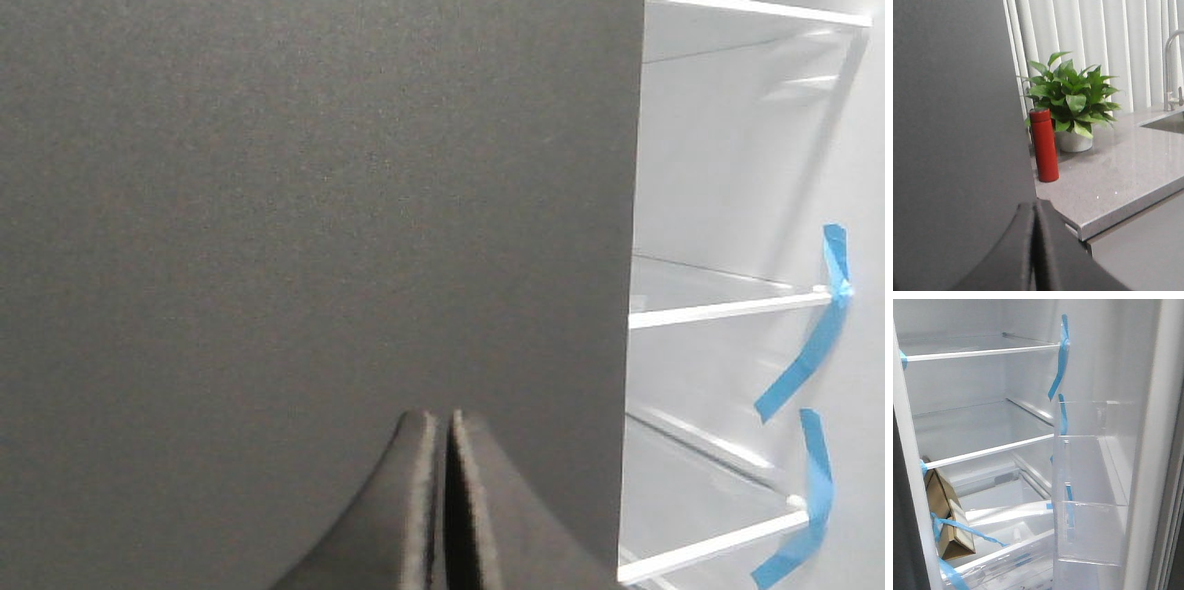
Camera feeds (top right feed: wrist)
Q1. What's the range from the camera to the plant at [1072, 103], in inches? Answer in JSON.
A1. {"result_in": 42.2}

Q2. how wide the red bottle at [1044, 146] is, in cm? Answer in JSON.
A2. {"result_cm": 6.8}

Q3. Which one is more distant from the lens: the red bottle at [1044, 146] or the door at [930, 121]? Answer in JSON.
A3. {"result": "red bottle"}

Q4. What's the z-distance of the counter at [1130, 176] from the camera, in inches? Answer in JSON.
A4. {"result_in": 36.5}

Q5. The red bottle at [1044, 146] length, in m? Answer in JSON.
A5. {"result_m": 0.241}

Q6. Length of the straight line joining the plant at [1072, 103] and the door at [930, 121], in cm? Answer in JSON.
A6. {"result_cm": 72.5}

